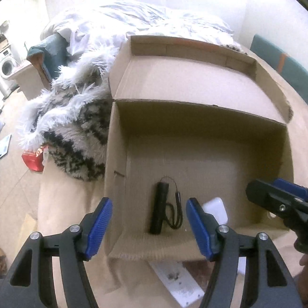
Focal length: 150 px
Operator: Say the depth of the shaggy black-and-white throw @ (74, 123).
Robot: 21.8 cm.
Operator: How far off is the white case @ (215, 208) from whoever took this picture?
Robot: 21.3 cm.
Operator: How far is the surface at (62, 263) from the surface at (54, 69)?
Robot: 48.4 cm.
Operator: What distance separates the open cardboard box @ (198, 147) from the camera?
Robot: 25.6 cm.
